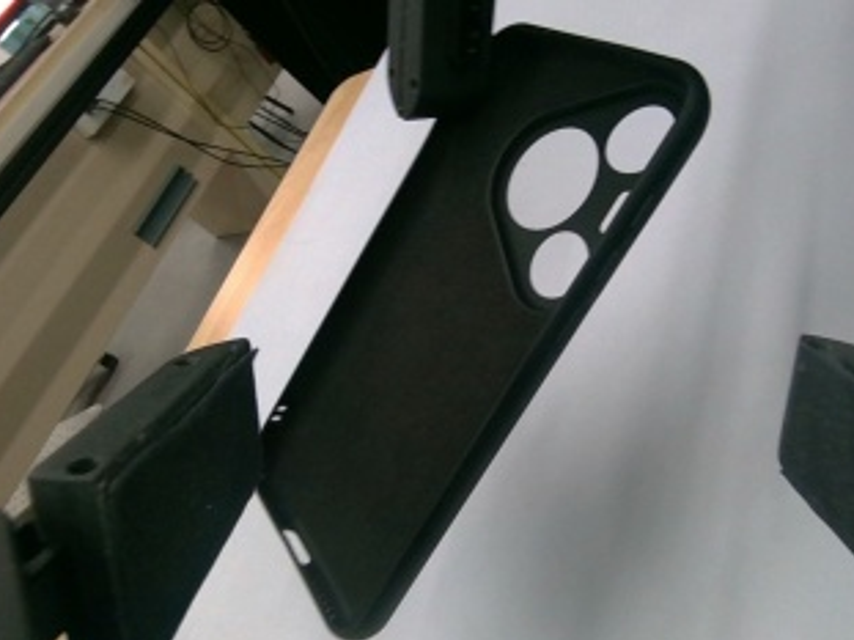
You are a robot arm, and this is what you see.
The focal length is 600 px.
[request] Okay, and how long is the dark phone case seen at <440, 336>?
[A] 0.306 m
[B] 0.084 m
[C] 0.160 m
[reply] [C] 0.160 m
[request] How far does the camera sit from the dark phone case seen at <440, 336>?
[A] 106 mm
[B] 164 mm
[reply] [B] 164 mm
